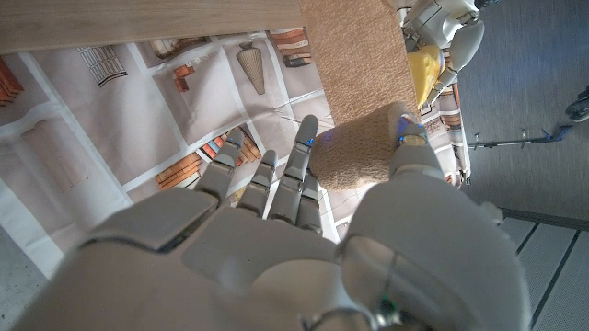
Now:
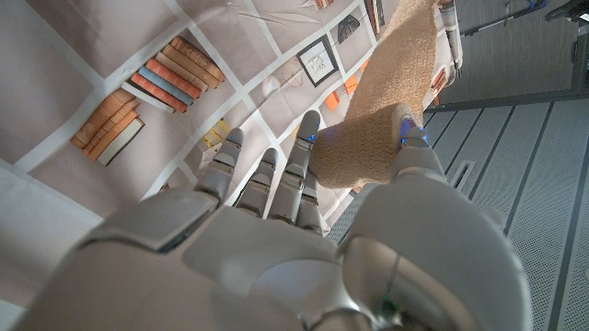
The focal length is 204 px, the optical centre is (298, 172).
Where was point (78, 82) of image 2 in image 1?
[173, 145]
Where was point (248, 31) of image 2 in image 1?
[284, 128]
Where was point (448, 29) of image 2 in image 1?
[455, 145]
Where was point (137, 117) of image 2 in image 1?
[198, 170]
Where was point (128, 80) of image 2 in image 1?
[200, 148]
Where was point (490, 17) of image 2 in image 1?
[509, 137]
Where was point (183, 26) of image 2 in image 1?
[243, 121]
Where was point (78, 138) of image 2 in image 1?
[160, 176]
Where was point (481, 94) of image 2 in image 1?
[502, 203]
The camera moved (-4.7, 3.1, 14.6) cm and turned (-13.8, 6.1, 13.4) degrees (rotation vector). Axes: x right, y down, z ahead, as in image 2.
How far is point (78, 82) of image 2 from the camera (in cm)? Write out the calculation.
Match in image 1: (173, 145)
Lens distortion: small, but non-square pixels can throw off triangulation
Depth ≈ 32.4 cm
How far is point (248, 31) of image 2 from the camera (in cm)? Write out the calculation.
Match in image 1: (284, 128)
Lens distortion: small, but non-square pixels can throw off triangulation
Depth ≈ 45.8 cm
